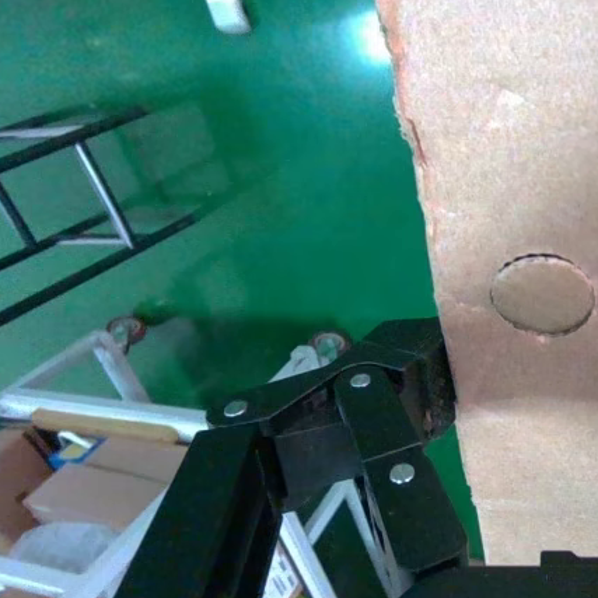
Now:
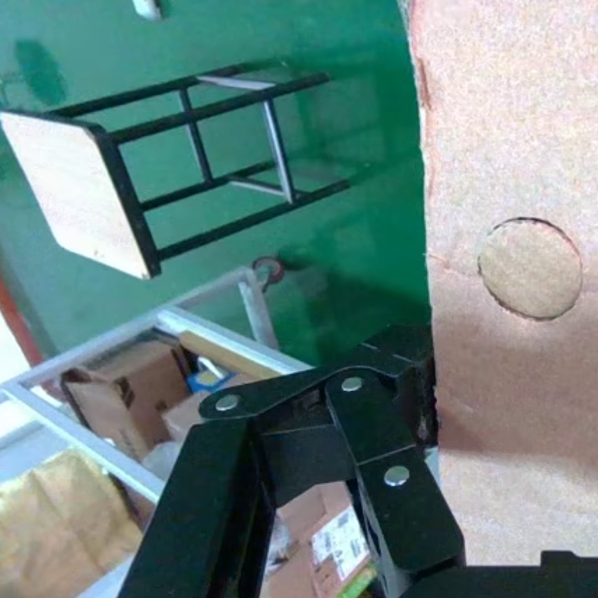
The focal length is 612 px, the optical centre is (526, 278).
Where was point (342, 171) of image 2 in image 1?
[185, 207]
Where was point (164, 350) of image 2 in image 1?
[15, 437]
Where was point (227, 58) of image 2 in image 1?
[24, 110]
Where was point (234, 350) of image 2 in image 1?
[105, 416]
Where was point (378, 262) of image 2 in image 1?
[244, 294]
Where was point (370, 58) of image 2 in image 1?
[195, 86]
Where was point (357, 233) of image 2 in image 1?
[215, 268]
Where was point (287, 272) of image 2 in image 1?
[149, 328]
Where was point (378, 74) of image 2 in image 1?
[203, 99]
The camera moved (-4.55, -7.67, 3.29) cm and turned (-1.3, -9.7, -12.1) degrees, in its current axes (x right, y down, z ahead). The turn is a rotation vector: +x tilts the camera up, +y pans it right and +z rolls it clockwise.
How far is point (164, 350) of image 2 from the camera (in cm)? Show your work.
In image 1: (15, 437)
Lens distortion: too large to triangulate
Depth by eye: about 144.9 cm
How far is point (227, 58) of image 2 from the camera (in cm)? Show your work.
In image 1: (24, 110)
Lens distortion: too large to triangulate
Depth by eye: about 154.9 cm
